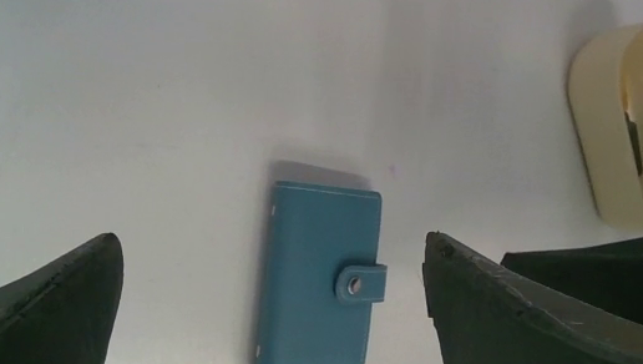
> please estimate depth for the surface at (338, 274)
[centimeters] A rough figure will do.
Roughly 29 centimeters.
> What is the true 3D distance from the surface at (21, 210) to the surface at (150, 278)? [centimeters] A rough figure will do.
roughly 6 centimeters
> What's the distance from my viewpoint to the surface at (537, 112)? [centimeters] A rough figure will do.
Estimated at 45 centimeters.
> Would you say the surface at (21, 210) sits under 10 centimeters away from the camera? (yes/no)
no
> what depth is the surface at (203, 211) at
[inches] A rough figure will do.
10 inches from the camera.
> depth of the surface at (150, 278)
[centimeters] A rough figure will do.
Maybe 24 centimeters.
